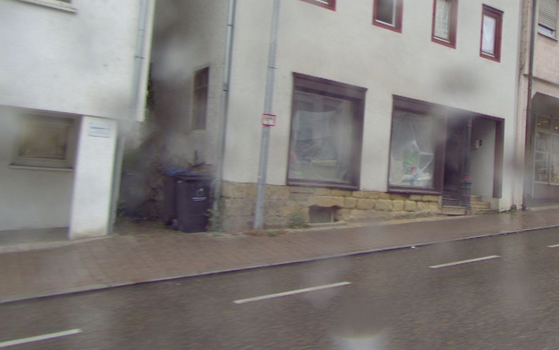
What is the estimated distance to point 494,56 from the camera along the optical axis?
12831mm

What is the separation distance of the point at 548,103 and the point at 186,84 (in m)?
12.5

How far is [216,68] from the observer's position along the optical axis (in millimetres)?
9650

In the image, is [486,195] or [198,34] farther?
[486,195]

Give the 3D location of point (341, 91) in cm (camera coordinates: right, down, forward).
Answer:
(132, -171, 1023)

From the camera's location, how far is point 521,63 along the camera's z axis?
43.9 ft

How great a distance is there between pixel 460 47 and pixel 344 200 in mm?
5236

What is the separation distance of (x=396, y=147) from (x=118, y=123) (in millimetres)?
6244

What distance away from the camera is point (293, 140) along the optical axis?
373 inches

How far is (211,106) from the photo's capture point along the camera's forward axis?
9.80 meters

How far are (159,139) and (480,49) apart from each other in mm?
8745

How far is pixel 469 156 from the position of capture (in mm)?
13777

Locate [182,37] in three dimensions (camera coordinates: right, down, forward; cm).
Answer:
(-222, -304, 1128)

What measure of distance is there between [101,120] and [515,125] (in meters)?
11.1

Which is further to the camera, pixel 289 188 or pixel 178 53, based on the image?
pixel 178 53

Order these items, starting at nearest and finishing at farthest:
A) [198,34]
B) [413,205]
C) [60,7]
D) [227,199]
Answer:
[60,7] < [227,199] < [198,34] < [413,205]

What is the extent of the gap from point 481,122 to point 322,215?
20.3ft

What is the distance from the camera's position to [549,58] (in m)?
14.1

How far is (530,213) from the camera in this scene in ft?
40.7

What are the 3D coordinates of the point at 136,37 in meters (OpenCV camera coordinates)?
(-2.36, -2.19, 8.17)

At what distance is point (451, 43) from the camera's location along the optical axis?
1192 cm

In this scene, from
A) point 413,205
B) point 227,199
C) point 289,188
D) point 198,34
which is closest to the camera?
point 227,199

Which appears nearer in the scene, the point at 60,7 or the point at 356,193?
the point at 60,7
